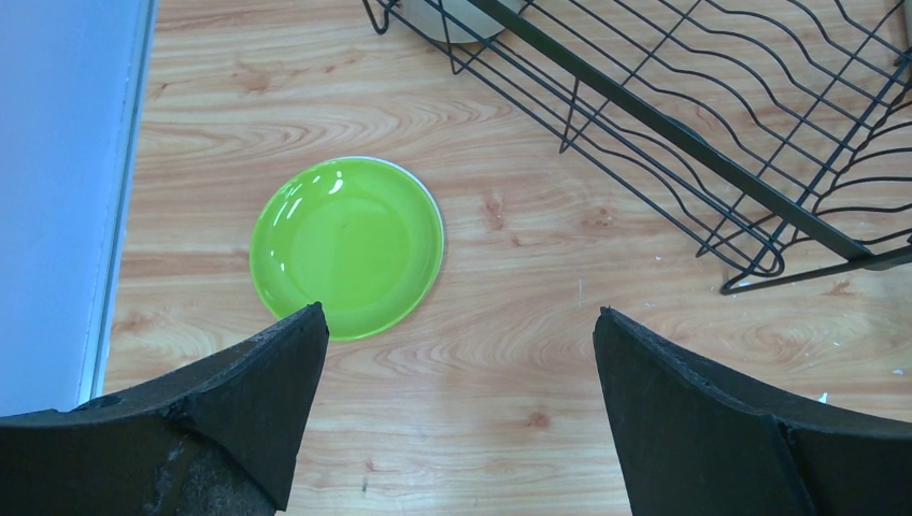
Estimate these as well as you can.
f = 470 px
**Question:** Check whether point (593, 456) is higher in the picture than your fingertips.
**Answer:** no

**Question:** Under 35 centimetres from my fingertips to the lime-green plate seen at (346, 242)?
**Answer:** yes

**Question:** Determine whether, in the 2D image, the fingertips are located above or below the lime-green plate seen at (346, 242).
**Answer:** below

